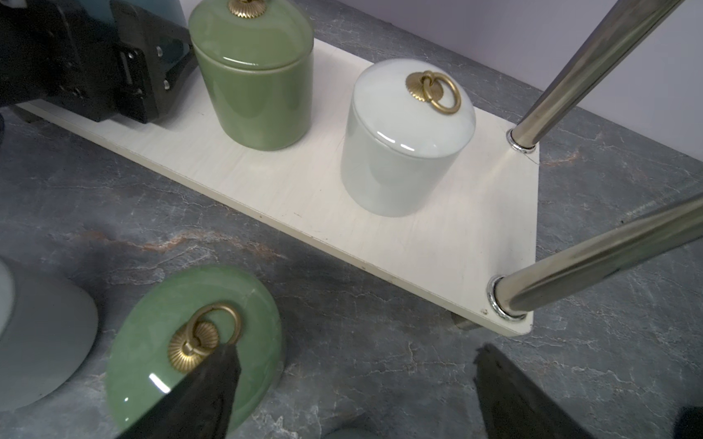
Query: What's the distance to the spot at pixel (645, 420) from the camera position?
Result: 10 in.
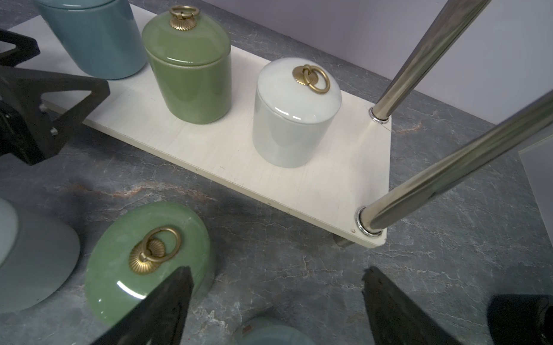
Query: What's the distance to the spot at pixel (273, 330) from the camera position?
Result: 6 in.
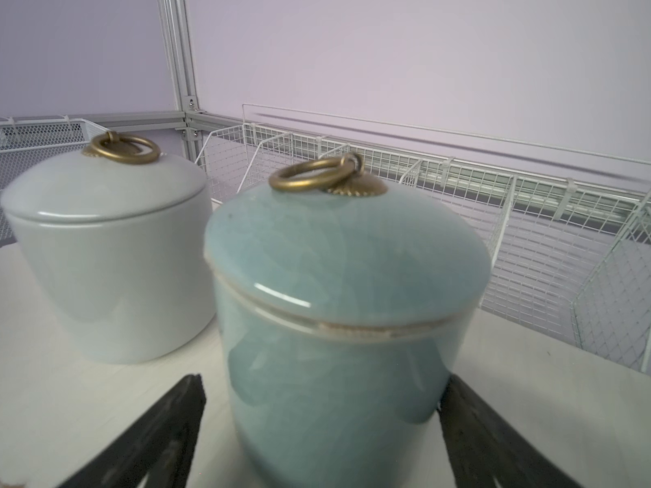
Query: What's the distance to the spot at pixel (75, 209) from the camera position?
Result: 4 in.
